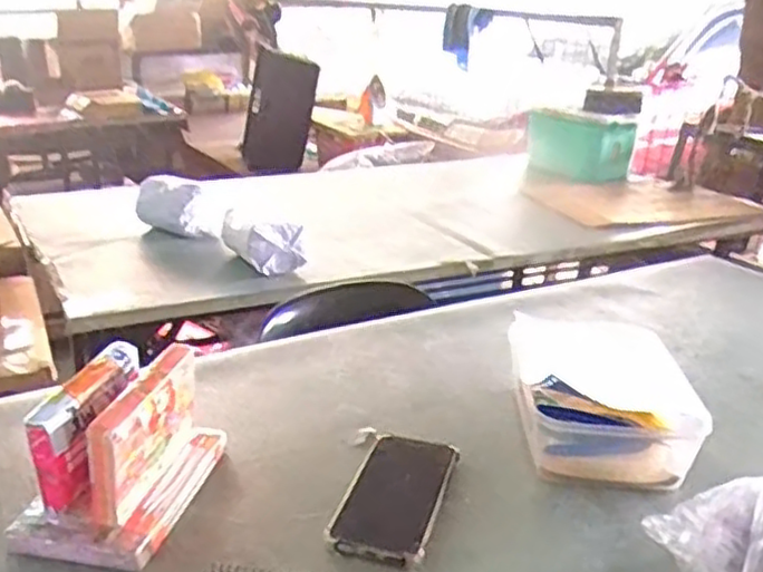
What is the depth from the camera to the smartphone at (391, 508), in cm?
68.4
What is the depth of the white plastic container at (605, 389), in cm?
78.2
